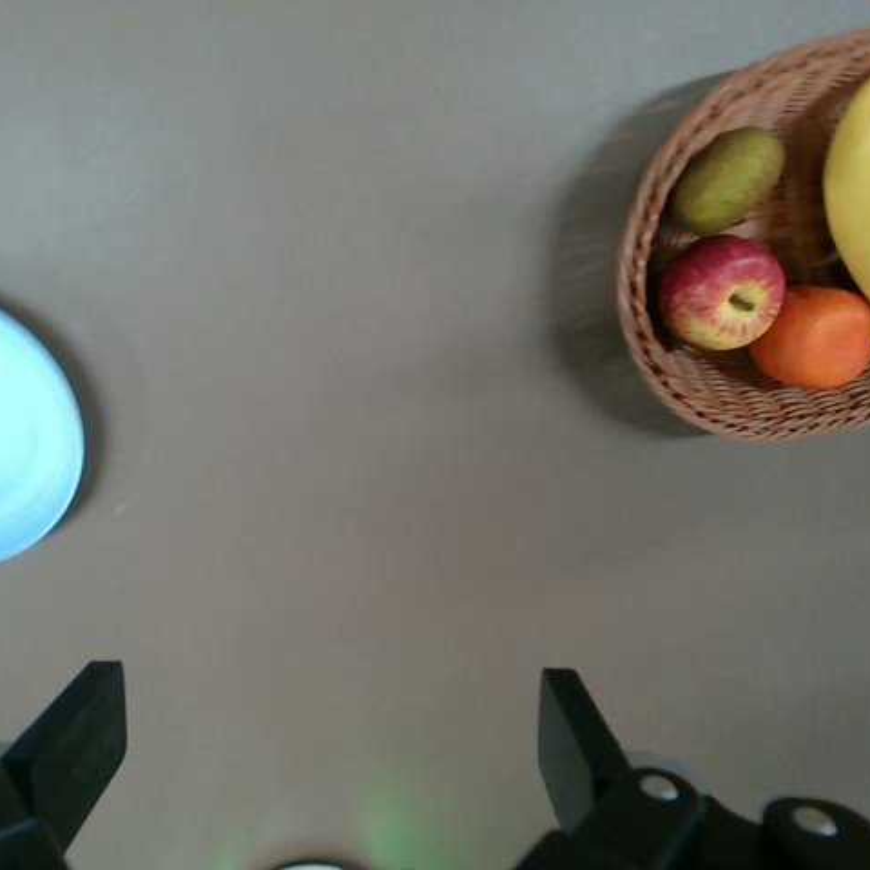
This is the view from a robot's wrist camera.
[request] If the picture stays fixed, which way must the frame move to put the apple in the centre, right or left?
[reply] right
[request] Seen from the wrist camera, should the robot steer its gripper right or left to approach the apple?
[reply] right
